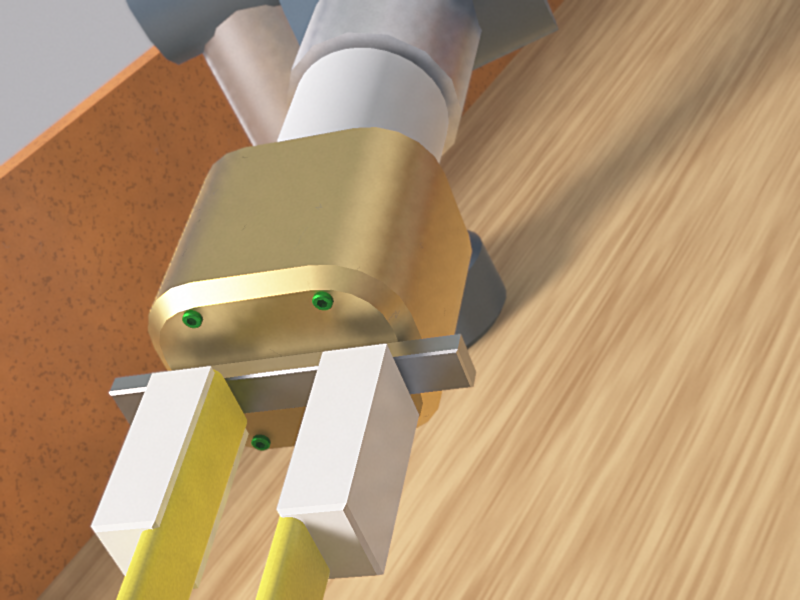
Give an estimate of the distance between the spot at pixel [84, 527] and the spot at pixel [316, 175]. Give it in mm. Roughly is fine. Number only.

368

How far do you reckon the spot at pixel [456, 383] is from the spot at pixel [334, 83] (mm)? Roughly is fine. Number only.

109

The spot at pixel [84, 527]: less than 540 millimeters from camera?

Nope

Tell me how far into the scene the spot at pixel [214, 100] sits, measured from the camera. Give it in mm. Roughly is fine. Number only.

826

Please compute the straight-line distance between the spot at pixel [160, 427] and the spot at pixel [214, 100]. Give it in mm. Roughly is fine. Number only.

482

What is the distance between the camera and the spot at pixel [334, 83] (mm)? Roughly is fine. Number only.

435

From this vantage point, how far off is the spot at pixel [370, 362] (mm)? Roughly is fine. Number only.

358

